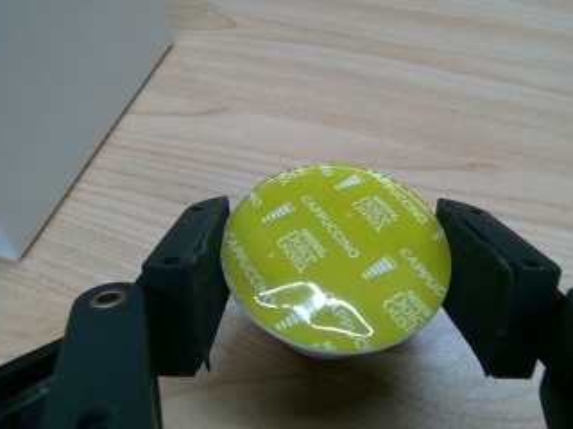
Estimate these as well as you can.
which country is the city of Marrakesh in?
Morocco

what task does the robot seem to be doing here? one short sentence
It seems to be grasping a coffee capsule on a wood-grain surface.

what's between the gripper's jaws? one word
capsule

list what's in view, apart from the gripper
coffee capsule, pale box-like object, light wood-grain surface

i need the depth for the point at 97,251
It's about 135 mm away.

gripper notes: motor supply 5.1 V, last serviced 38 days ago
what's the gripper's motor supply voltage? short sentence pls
The gripper's motor supply is 5.1 V.

